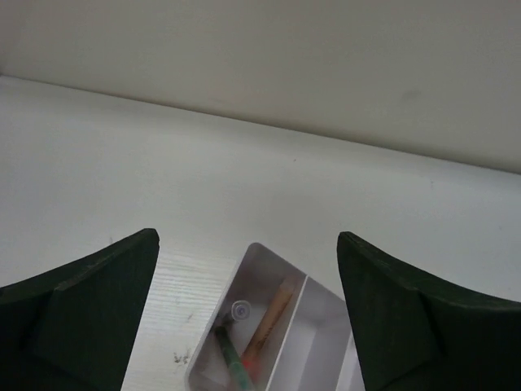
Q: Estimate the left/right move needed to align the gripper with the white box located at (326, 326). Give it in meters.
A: For the white box located at (326, 326): 0.070m to the right.
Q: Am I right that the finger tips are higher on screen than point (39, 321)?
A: Yes.
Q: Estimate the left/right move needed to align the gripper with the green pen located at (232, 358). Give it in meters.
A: For the green pen located at (232, 358): 0.012m to the left.
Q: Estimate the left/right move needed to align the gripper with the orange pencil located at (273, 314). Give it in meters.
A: For the orange pencil located at (273, 314): 0.017m to the right.
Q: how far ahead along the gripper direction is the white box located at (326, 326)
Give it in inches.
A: About 0.6in, forward only.
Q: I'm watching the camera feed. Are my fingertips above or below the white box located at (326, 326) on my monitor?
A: In the photo, the fingertips are above the white box located at (326, 326).
